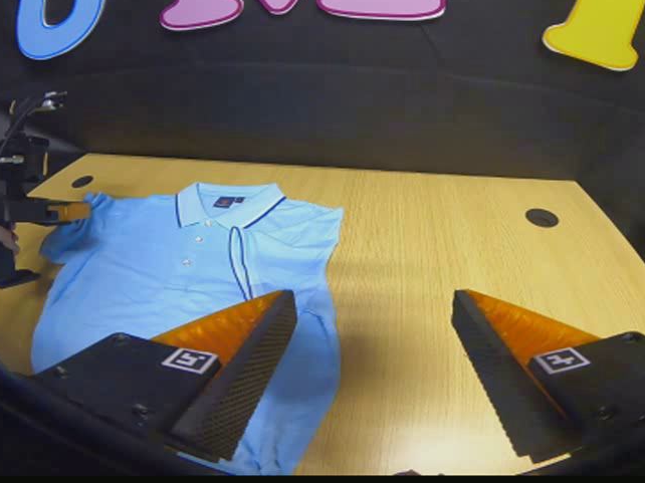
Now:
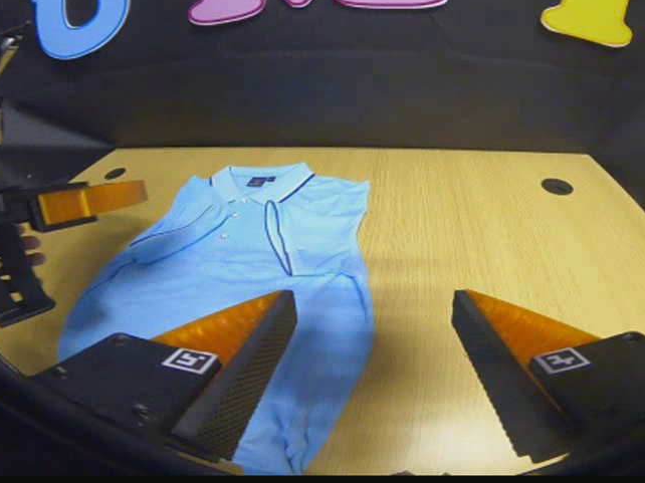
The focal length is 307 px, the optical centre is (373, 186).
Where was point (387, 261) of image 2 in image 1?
[357, 300]
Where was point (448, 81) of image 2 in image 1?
[434, 102]
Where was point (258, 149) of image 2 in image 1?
[230, 164]
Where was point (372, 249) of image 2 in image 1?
[341, 285]
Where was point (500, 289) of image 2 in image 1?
hidden
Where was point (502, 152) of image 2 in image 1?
[486, 177]
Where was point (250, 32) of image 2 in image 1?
[226, 40]
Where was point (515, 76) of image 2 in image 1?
[508, 99]
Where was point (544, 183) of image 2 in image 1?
[528, 213]
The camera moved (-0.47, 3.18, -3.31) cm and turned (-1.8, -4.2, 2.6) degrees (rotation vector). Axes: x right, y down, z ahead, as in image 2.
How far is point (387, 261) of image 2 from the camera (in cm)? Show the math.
Same point in image 1: (357, 300)
Lens distortion: too large to triangulate
Depth by eye ≈ 34.8 cm
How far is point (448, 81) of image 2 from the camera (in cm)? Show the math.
Same point in image 1: (434, 102)
Lens distortion: too large to triangulate
Depth by eye ≈ 46.3 cm
